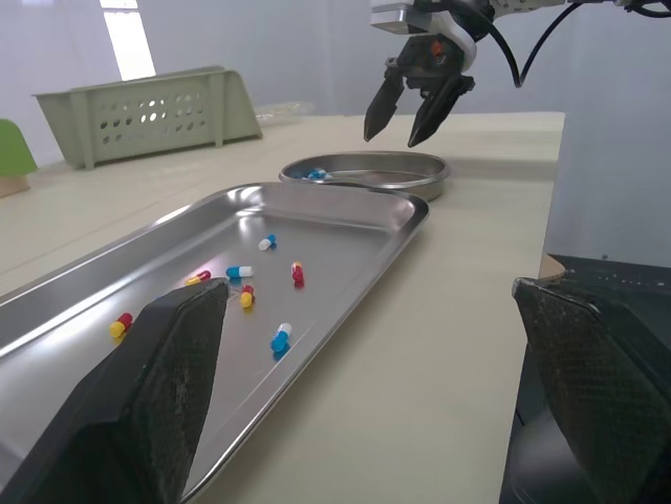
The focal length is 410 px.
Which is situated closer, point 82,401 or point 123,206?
point 82,401

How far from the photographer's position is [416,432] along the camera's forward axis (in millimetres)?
167

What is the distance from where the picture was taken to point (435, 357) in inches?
8.03

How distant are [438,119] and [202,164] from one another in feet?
1.16

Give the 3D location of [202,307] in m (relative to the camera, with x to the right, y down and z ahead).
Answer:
(-0.028, 0.011, 0.084)

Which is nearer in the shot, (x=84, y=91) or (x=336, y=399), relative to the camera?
(x=336, y=399)

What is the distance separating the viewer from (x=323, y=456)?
0.16 meters

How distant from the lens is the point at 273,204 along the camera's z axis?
0.39 metres

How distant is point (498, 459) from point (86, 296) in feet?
0.89

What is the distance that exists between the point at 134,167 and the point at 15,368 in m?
0.45

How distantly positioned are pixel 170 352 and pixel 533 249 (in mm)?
277

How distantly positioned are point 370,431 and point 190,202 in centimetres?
35.3

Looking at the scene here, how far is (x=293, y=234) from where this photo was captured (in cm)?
34.8

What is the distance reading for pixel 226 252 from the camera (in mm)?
330

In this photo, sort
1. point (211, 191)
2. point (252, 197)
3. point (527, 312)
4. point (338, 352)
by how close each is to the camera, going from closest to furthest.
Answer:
point (527, 312)
point (338, 352)
point (252, 197)
point (211, 191)

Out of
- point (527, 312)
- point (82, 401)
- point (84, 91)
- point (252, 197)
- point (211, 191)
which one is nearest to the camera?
point (82, 401)

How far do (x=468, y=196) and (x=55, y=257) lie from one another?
375 millimetres

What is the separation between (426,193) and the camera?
1.219 feet

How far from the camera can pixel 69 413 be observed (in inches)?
2.24

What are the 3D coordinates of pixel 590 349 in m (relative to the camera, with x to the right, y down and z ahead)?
(0.045, 0.017, 0.073)

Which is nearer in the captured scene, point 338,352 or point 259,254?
point 338,352

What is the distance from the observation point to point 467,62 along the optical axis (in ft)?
1.24

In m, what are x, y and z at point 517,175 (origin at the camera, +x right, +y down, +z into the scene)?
(0.186, -0.079, 0.425)
